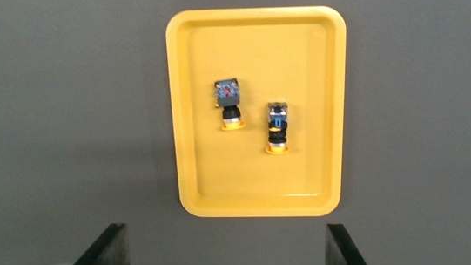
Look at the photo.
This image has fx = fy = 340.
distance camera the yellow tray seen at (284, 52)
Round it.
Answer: 53 centimeters
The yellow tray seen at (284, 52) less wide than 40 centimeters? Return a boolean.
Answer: true
